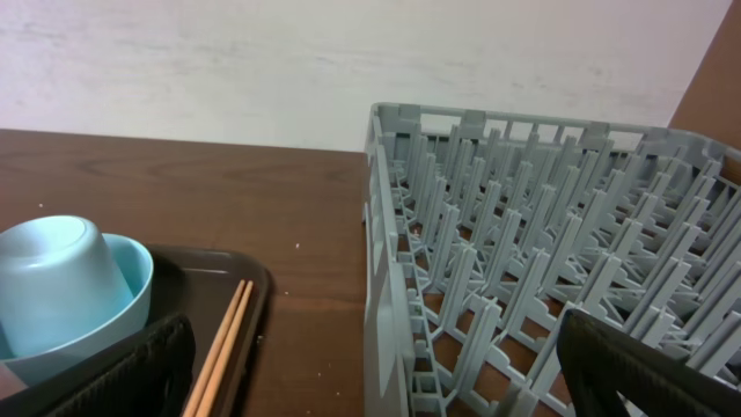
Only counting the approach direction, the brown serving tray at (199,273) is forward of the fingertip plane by 21.3 cm.
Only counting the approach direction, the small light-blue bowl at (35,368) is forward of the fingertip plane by 7.9 cm.
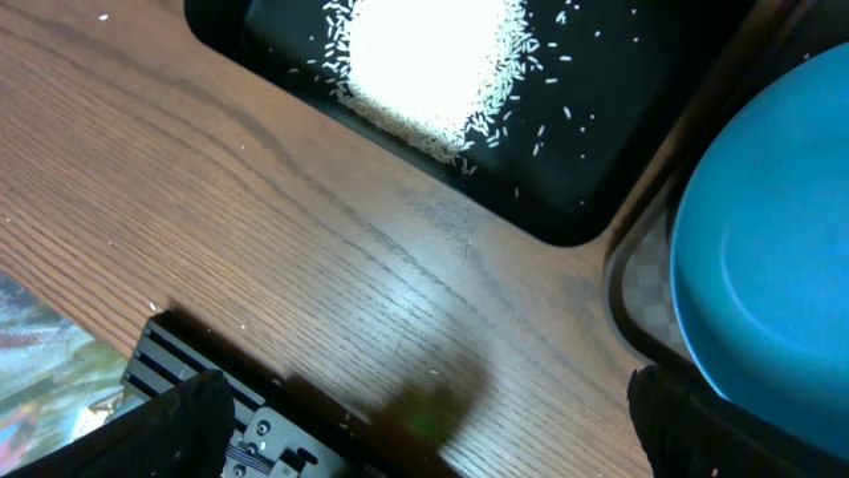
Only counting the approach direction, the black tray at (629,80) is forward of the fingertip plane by 18.7 cm.
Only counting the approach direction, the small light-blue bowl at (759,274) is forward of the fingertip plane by 13.7 cm.
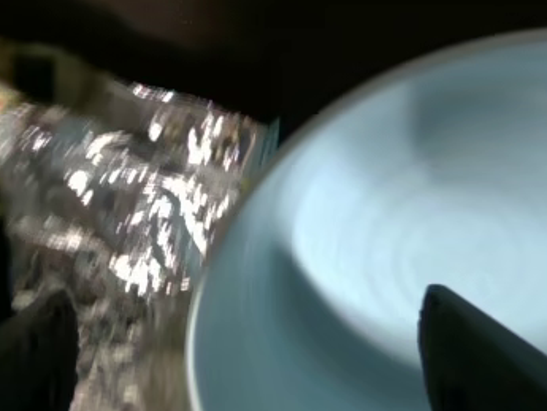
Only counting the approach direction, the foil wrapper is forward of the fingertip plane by 3.9 cm.
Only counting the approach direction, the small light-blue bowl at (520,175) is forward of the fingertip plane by 4.1 cm.
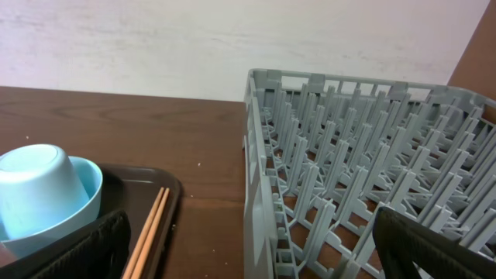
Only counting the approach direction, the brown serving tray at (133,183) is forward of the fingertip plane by 21.3 cm.
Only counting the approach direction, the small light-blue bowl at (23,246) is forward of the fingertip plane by 7.9 cm.
